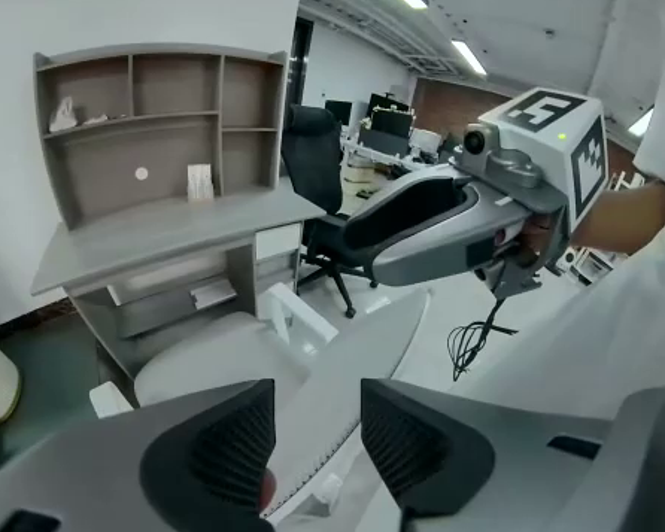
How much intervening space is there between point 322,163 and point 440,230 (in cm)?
140.0

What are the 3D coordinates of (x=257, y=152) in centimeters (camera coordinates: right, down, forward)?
(-36.0, -54.8, 98.6)

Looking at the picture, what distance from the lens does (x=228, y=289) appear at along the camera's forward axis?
1041 millimetres

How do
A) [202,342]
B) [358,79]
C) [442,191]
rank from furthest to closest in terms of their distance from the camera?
[358,79], [202,342], [442,191]

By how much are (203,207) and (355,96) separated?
4642 mm

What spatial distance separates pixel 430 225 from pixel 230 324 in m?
0.746

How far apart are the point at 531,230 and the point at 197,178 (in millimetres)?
984

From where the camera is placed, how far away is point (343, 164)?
3.345 metres

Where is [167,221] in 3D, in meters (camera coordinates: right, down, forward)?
(-0.558, -0.154, 0.654)

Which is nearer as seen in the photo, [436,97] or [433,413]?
[433,413]

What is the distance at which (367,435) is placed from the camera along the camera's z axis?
9.2cm

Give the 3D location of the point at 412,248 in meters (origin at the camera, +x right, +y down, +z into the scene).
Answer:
(0.043, -0.010, 0.117)

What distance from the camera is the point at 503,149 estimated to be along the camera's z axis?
127 millimetres

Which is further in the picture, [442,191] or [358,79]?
[358,79]

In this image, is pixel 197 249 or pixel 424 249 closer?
pixel 424 249

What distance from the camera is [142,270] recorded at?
536mm

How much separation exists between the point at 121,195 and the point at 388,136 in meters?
2.766

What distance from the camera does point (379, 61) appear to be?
3763 mm

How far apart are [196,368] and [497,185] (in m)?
0.735

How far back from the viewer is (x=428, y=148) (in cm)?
245.6

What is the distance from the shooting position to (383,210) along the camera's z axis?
0.158 meters

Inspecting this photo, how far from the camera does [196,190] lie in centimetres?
78.7

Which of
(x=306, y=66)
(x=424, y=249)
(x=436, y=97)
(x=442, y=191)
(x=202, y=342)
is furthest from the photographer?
(x=436, y=97)
